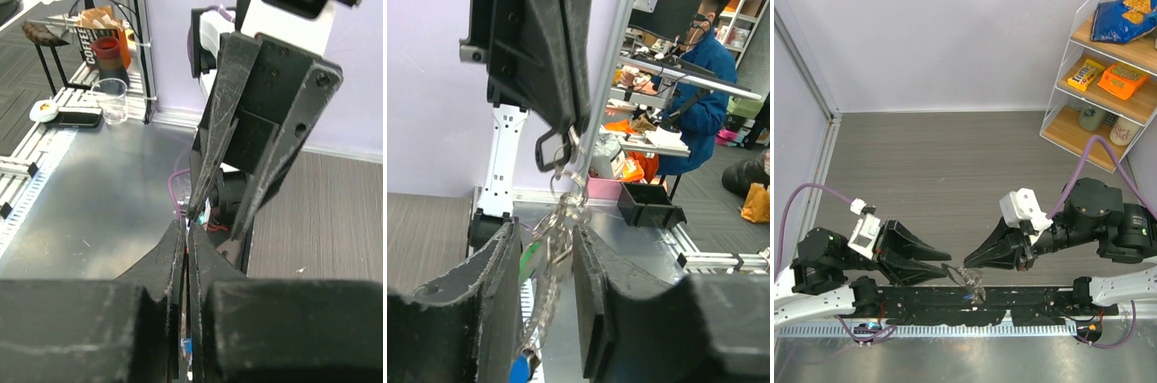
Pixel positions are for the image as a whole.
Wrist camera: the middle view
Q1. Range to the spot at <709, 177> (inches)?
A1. It's roughly 138.7in from the lens.

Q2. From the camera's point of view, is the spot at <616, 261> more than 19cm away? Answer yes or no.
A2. no

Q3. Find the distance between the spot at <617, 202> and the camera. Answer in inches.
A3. I'd estimate 37.2in.

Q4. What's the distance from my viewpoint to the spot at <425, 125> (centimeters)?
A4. It's roughly 72.9cm from the lens.

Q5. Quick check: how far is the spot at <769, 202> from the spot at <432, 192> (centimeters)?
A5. Roughly 290.0cm in a straight line.

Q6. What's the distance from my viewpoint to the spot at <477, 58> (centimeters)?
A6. I'd estimate 19.6cm.

